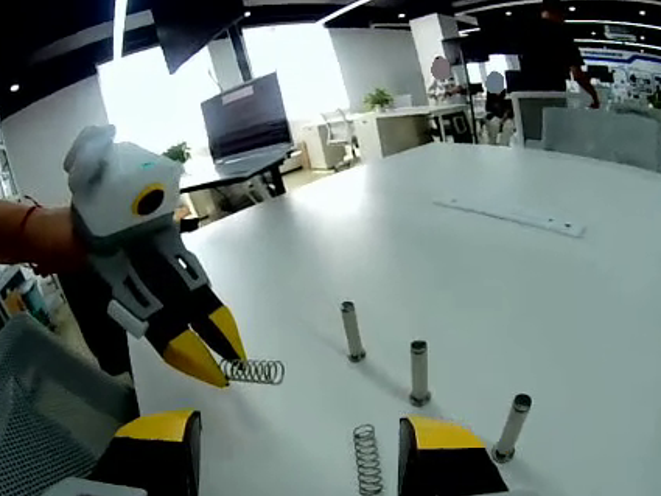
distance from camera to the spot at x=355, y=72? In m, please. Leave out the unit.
5.095
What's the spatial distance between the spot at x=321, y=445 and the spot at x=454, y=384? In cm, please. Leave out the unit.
11.6
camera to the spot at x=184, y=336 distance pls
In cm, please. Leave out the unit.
19.8
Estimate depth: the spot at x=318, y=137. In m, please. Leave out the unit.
4.643
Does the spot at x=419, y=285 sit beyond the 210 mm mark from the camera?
yep
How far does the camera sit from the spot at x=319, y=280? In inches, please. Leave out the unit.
17.2
